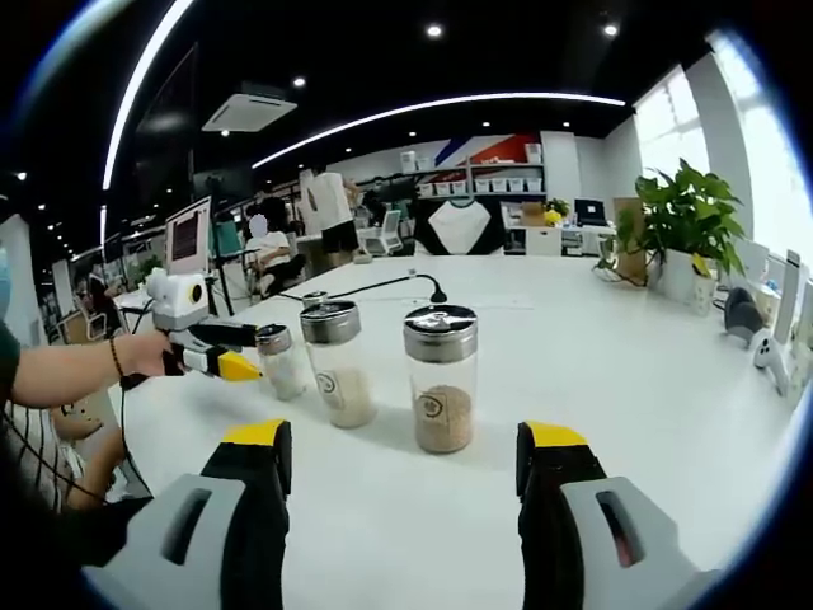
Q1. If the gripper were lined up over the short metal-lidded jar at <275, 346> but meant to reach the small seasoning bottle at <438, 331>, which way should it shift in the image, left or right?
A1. right

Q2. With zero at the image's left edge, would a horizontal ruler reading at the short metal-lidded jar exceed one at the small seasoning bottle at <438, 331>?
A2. no

